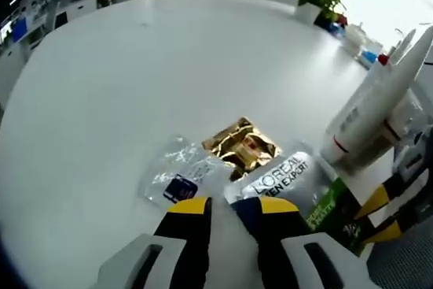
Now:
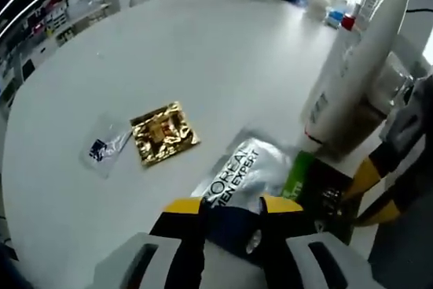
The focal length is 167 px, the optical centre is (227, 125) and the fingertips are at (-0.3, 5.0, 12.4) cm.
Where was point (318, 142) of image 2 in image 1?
[343, 150]
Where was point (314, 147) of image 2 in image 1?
[339, 155]
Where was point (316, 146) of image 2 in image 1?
[340, 154]
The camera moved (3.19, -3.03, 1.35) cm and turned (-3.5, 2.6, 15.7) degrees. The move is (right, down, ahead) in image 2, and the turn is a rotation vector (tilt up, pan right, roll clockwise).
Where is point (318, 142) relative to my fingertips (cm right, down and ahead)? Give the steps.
In image 1: (343, 150)
Lens distortion: too large to triangulate
Depth ≈ 13.2 cm
Right of the camera ≈ 8.1 cm
Down from the camera ≈ 1.5 cm
Offset = (right, down, depth) - fingertips = (8.1, 1.5, 13.2) - (-0.3, 5.0, 12.4) = (8.4, -3.5, 0.8) cm
Between the fingers? no
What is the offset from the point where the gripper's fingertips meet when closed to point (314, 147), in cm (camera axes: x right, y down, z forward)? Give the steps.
In image 1: (339, 155)
Lens distortion: too large to triangulate
Depth ≈ 14.1 cm
Right of the camera ≈ 8.2 cm
Down from the camera ≈ 2.1 cm
Offset = (right, down, depth) - fingertips = (8.2, 2.1, 14.1) - (-0.3, 5.0, 12.4) = (8.5, -2.9, 1.7) cm
Between the fingers? no
